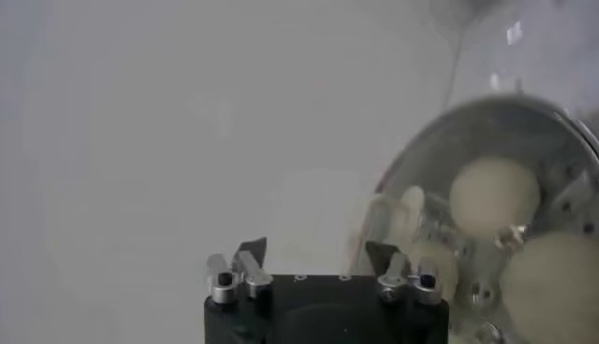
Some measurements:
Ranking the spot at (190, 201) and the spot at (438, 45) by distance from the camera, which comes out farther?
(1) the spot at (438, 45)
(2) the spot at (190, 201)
(1) the spot at (438, 45)
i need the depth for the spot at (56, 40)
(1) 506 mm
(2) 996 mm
(1) 506 mm
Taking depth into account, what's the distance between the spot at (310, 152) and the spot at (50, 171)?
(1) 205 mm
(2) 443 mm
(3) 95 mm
(2) 443 mm
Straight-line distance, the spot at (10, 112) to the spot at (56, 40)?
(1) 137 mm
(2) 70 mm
(1) 137 mm
